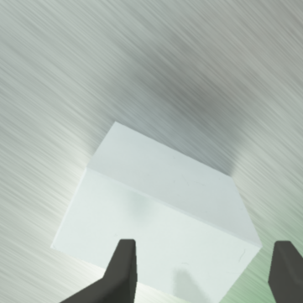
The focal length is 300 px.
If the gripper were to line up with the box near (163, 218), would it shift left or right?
Pretty sure it's left.
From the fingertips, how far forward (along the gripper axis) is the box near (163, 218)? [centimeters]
Still 1.7 centimeters.
